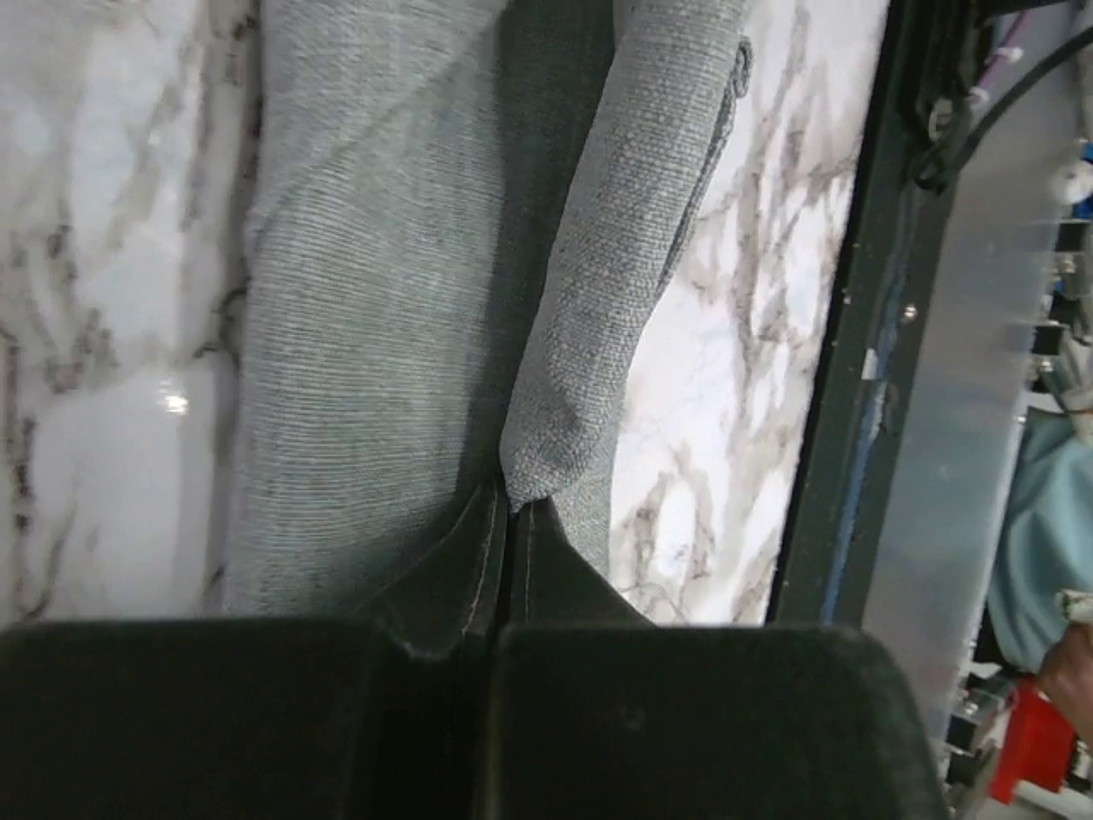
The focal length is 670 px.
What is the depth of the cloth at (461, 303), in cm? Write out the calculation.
True span ~ 6.7 cm
Edges: (250, 291), (645, 315)
Apparent span = sqrt((645 - 250)**2 + (315 - 291)**2) = 396 px
Depth = focal length * true span / apparent span = 670 * 6.7 / 396 = 11.3 cm
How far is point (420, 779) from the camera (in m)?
0.054
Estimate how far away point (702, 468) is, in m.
0.238
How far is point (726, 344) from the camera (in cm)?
23.6
